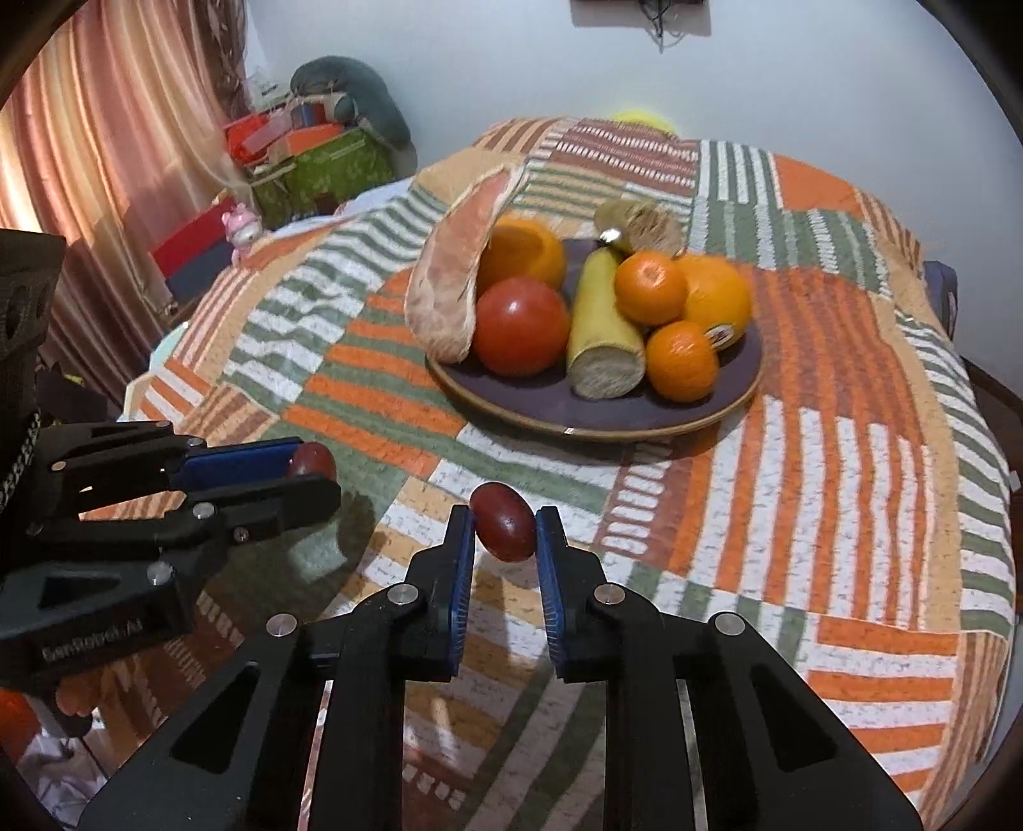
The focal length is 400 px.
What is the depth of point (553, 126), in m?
0.419
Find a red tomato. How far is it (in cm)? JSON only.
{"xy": [523, 324], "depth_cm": 17.0}
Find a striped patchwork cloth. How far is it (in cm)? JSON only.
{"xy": [768, 491], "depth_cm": 14.6}
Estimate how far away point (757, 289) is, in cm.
24.8
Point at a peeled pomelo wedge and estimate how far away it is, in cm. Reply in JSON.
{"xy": [442, 284], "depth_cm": 17.7}
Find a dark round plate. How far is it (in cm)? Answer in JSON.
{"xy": [541, 402], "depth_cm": 18.0}
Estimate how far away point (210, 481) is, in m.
0.114
